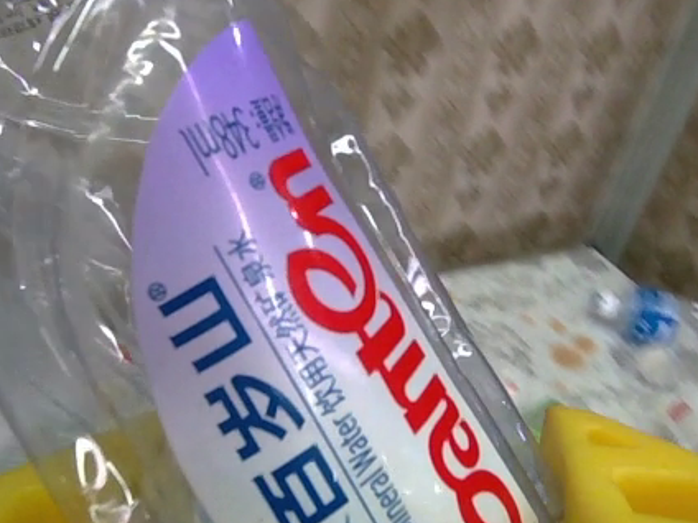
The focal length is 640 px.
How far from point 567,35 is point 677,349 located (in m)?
0.40

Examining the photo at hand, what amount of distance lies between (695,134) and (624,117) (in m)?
0.09

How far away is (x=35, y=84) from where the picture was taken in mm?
75

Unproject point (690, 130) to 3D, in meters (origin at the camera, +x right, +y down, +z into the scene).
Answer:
(0.464, -0.178, 0.855)

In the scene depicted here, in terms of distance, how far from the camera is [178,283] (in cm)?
6.7

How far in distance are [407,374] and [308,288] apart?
0.047 ft

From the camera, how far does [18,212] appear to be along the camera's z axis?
72mm

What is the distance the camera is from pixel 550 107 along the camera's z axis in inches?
31.10

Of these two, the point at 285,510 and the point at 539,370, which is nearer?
the point at 285,510

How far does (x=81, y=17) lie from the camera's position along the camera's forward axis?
0.08 m

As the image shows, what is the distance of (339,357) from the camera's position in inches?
2.67

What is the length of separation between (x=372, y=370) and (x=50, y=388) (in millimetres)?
35

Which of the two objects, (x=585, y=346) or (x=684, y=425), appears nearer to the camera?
(x=684, y=425)

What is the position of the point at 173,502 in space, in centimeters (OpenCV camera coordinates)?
(-1.8, 2.4, 6.6)

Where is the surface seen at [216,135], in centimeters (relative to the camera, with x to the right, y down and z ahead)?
(-1.4, -1.4, 6.9)

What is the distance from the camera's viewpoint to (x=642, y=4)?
75.6cm

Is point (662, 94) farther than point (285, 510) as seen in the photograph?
Yes

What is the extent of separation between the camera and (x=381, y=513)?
0.07 m

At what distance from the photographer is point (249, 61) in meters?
0.07

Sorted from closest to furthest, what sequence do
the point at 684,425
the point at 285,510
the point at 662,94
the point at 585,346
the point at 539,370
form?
the point at 285,510 → the point at 684,425 → the point at 539,370 → the point at 585,346 → the point at 662,94

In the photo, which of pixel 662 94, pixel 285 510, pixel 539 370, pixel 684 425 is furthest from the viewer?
pixel 662 94

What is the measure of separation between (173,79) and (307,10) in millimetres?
536

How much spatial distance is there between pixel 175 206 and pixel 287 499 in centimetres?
3.2
